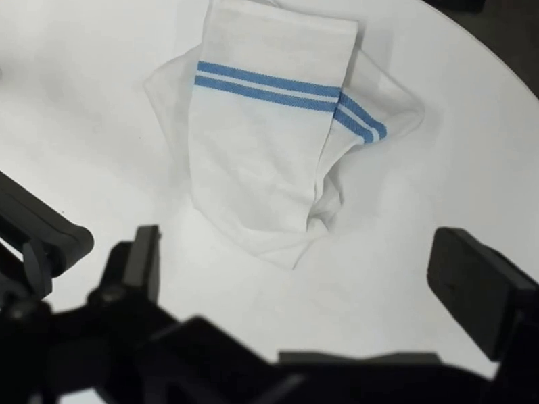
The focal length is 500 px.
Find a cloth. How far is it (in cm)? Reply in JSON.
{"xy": [266, 140], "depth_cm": 51.2}
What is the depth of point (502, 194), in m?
0.472
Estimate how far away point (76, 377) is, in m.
0.114
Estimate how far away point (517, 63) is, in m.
1.088
